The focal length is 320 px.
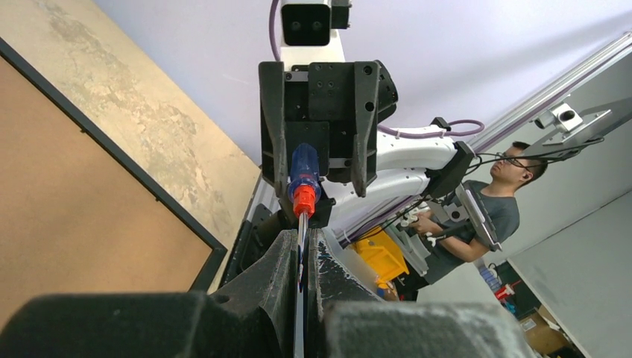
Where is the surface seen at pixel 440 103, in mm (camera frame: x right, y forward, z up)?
(277, 740, 183)

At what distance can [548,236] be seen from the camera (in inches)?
118.27

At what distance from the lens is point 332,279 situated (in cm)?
8.6

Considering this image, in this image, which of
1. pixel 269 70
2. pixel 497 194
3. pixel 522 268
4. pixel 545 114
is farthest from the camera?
pixel 522 268

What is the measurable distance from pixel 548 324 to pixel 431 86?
8.443 ft

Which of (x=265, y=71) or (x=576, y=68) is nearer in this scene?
(x=265, y=71)

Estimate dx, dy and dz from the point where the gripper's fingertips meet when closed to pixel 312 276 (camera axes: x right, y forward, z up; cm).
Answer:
(0.5, -5.7, -0.2)

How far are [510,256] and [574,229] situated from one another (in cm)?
58.5

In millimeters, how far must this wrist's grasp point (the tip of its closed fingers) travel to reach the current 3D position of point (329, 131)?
134

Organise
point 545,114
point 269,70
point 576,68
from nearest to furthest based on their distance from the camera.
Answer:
1. point 269,70
2. point 576,68
3. point 545,114

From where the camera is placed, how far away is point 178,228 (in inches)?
16.06

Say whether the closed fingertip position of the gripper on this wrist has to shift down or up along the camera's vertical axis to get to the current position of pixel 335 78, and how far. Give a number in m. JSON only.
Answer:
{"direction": "up", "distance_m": 0.111}

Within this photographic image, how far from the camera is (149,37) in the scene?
672 mm

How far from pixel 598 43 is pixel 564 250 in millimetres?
2792

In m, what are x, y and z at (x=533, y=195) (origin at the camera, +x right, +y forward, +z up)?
(1.885, 2.816, -0.120)

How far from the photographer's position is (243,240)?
0.53m

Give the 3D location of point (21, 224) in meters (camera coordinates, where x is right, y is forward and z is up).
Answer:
(-0.251, 0.265, -0.035)

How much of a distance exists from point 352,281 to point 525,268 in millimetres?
3486

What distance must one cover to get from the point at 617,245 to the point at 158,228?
3.46 meters

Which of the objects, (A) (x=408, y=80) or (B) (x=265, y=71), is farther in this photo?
(A) (x=408, y=80)

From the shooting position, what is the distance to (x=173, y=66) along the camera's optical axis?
0.70 metres

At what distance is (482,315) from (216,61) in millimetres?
761

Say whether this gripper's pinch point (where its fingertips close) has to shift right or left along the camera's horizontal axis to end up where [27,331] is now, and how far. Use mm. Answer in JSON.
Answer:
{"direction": "left", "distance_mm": 21}

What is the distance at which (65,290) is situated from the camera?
0.859ft

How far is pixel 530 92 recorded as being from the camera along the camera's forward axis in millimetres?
734

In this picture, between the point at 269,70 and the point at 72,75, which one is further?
the point at 72,75

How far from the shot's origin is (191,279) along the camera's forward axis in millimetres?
377
